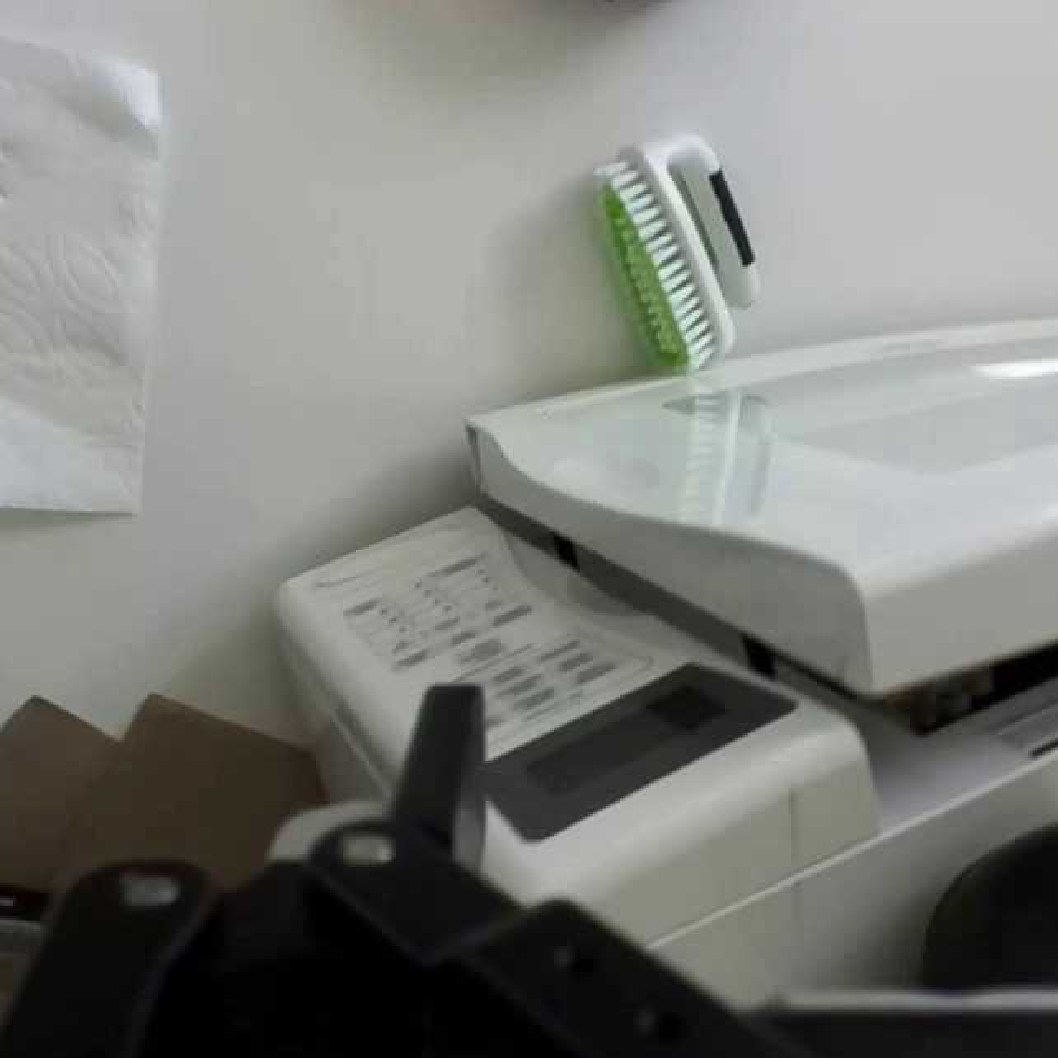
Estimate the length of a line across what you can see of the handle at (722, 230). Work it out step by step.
Real size ≈ 8.4 cm
Opposite edges: (673, 138), (757, 295)
Size in the image = sqrt((757 - 673)^2 + (295 - 138)^2) = 178 px
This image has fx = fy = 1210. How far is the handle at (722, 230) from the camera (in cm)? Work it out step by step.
Distance from the camera = focal length * real size / size in the image = 1210 * 8.4 / 178 = 57.1 cm
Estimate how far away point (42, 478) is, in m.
0.491
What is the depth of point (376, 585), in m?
0.495
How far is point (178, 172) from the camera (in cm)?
48.5
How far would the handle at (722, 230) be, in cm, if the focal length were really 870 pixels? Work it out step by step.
Distance from the camera = focal length * real size / size in the image = 870 * 8.4 / 178 = 41.1 cm
